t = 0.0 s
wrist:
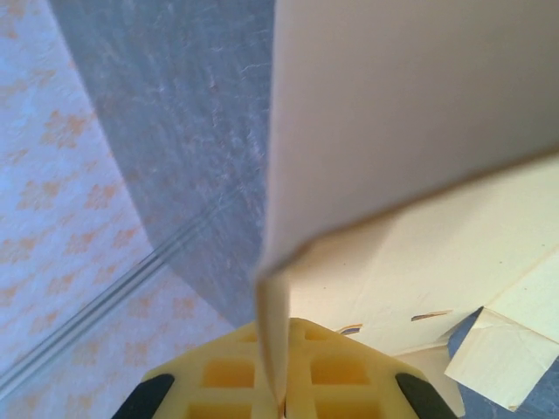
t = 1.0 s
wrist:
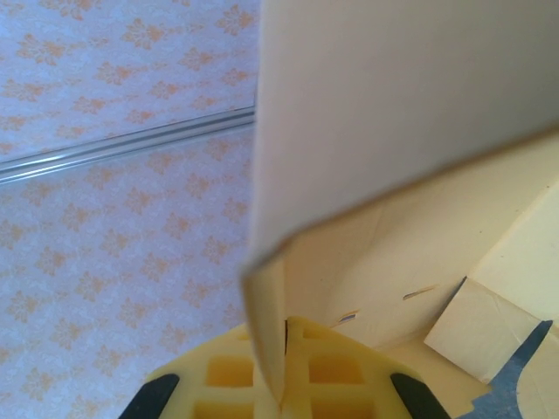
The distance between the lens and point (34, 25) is 38.6 cm.
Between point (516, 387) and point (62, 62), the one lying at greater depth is point (62, 62).
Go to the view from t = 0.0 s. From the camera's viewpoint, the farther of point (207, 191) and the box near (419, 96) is point (207, 191).
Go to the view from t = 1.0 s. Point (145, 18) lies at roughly 42.1 cm from the camera.
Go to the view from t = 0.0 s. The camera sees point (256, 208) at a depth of 27.7 cm.
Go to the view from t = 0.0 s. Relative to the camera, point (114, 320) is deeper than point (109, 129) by 30.1 cm.
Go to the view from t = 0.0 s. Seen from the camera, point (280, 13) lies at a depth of 14.2 cm.
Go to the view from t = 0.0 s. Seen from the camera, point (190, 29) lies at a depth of 19.0 cm.
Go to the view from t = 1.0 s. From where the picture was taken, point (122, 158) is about 70.8 cm away.
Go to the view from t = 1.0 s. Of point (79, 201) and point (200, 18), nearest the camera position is point (200, 18).
